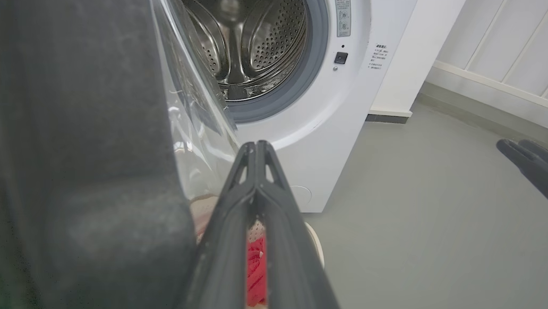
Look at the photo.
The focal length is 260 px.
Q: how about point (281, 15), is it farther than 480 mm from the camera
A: Yes.
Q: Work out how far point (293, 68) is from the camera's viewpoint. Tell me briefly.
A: Depth: 532 mm.
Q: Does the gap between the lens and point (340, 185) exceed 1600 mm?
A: No.
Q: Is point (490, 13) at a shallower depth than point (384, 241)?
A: No.
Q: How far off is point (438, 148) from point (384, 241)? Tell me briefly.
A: My estimate is 712 mm.
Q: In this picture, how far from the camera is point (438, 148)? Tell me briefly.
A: I'd say 1258 mm.
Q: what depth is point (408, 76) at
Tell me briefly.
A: Roughly 1212 mm from the viewpoint.
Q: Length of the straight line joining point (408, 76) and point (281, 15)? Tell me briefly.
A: Just about 745 mm.
